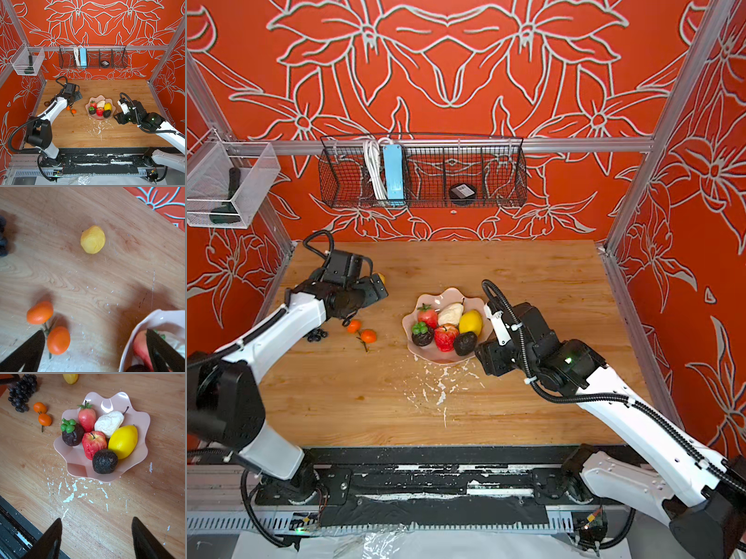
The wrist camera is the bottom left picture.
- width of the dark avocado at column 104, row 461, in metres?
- about 0.057m
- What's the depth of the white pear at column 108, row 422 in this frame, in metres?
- about 0.268m
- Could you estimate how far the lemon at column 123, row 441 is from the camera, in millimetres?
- about 241mm
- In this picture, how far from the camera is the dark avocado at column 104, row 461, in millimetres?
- about 212mm
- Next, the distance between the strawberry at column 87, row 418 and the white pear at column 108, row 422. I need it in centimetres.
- about 6.1cm
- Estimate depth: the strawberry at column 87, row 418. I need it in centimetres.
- about 27.9cm
